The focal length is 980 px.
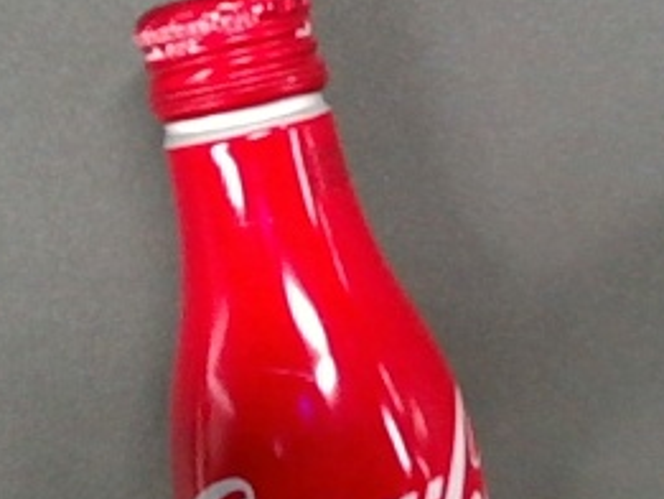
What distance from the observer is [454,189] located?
0.19 meters

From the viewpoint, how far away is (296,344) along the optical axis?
145mm

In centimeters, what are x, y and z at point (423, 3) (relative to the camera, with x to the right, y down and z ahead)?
(1.7, -4.6, 18.3)

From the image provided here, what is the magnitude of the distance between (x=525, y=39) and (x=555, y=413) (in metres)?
0.07

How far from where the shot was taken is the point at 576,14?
18.5 cm

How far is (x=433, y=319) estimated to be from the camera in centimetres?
19.4

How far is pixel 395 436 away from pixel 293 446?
0.049 feet

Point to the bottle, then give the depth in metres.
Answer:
(324, 492), 0.143 metres

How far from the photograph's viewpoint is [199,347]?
151mm

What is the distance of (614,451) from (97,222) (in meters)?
0.11

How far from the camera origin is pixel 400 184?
0.19 metres

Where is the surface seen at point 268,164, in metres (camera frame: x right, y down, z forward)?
(-0.009, -0.013, 0.146)

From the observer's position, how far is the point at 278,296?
145 millimetres

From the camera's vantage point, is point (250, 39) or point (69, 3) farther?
point (69, 3)

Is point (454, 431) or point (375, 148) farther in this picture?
point (375, 148)

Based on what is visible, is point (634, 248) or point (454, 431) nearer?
point (454, 431)

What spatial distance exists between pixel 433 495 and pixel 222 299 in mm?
43

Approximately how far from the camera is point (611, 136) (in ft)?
0.62
